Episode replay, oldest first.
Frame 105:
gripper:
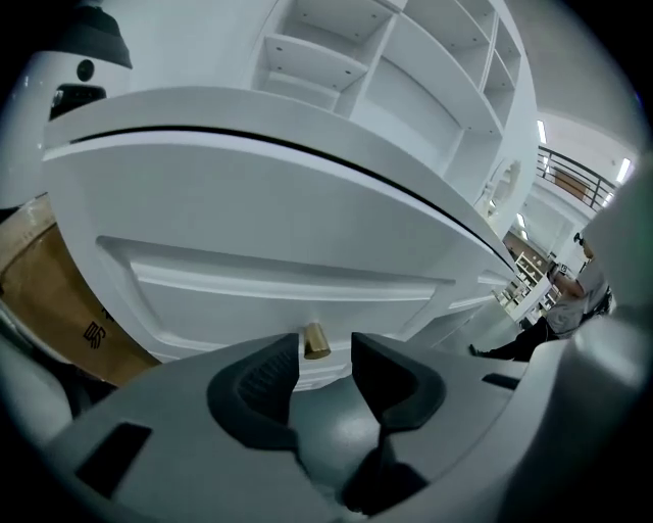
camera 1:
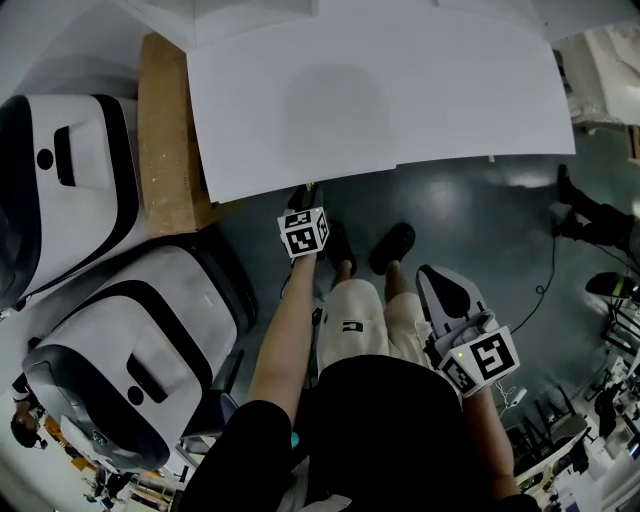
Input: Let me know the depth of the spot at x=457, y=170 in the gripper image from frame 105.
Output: 64.4 cm
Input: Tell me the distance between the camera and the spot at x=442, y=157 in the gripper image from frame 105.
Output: 64.4 cm
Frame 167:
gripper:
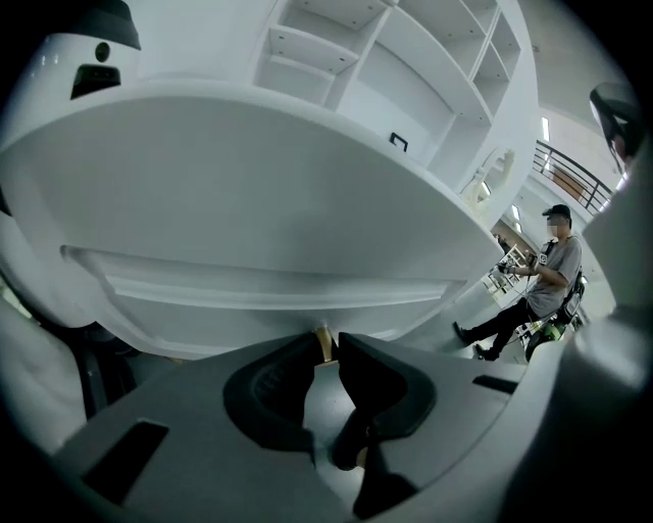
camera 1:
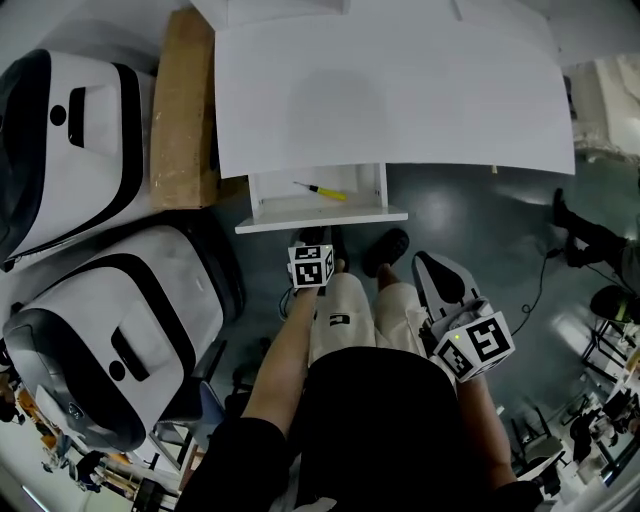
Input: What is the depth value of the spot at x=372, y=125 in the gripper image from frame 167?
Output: 58.8 cm
